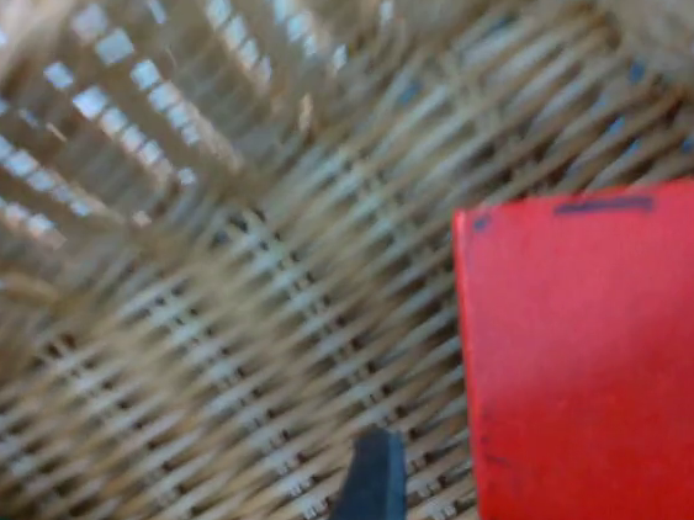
I wonder if point 253,186 is further away from the camera than point 682,392.

yes

Check if the basket floor located at 201,286 is closer to camera than the red cube located at 597,371.

no

How much distance separates the camera from point 69,238? Roughly is fine.

It's 14cm away.

how far away is point 616,330 from the camera in this shot
Roughly is fine.

Maybe 10cm.

In three-dimensional space, how far apart are the red cube located at 597,371 and the basket floor located at 201,286? Roughly is fine.

Around 9cm, point to point.

